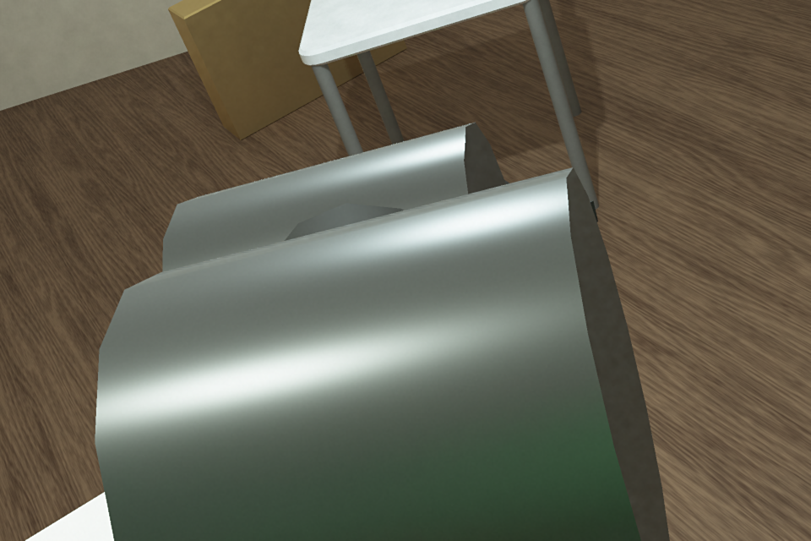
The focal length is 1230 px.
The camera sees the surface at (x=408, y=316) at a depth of 0.223 m.
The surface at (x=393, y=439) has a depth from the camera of 0.218 m.
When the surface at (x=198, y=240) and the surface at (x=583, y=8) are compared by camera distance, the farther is the surface at (x=583, y=8).
